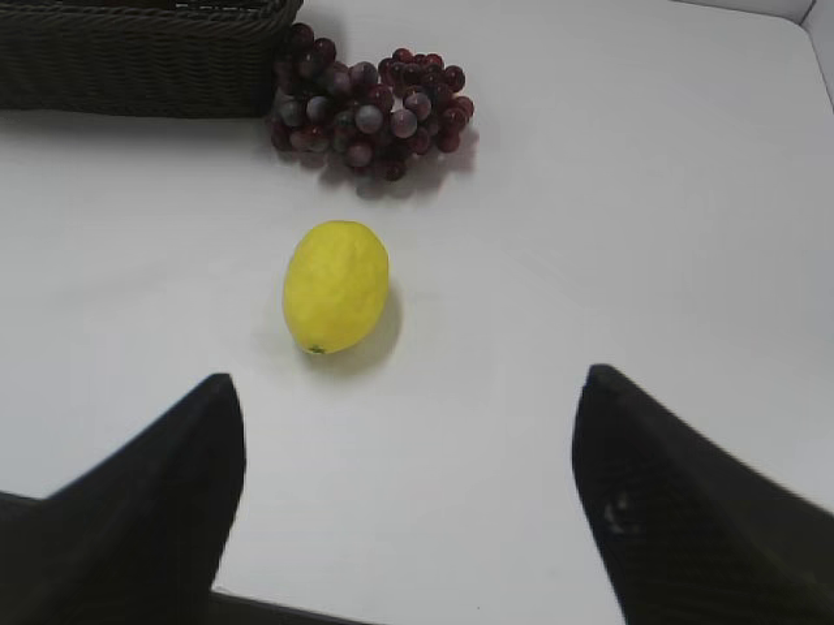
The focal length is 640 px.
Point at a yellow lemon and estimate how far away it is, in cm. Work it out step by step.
Pixel: (335, 283)
Opposite edges: (336, 222), (336, 352)
Apparent size = 352 - 222 = 130 px
Real size: about 7.2 cm
Depth = focal length * real size / apparent size = 640 * 7.2 / 130 = 35.4 cm
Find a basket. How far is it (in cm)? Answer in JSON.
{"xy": [143, 60], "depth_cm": 42.0}
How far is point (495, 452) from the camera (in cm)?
34.6
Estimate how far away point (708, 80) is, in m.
0.546
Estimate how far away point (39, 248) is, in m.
0.408
